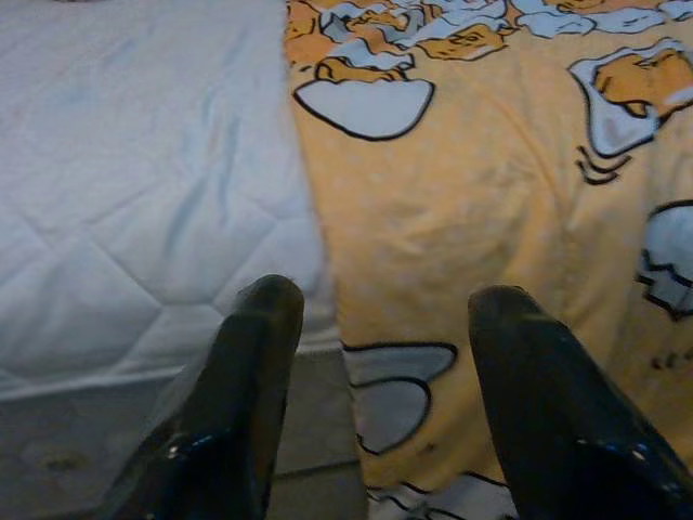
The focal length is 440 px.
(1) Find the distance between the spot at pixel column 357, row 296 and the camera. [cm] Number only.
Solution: 31.5
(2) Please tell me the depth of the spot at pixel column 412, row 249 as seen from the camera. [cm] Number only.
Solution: 31.6
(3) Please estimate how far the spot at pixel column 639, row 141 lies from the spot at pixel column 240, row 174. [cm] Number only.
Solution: 30.3
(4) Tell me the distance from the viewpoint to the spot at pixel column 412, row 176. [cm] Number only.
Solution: 34.1
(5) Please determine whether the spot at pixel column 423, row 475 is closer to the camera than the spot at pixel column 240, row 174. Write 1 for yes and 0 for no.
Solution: 0
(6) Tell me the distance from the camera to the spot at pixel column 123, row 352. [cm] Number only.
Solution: 31.3
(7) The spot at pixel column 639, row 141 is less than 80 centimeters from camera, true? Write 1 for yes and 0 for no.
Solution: 1
